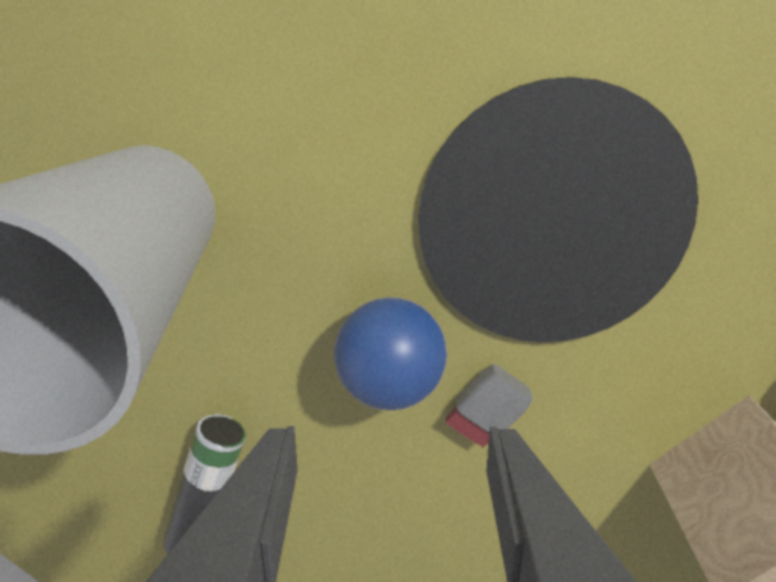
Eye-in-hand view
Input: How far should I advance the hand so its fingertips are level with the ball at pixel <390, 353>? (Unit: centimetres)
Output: Estimated 11 cm.
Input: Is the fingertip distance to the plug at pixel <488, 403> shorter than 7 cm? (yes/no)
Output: No
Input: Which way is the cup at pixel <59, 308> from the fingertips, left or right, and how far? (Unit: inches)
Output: For the cup at pixel <59, 308>: 4 in to the left.
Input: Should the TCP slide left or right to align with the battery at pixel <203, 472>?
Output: I'm going with left.
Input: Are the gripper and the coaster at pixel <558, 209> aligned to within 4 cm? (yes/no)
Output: No
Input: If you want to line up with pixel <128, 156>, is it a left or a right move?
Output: Left!
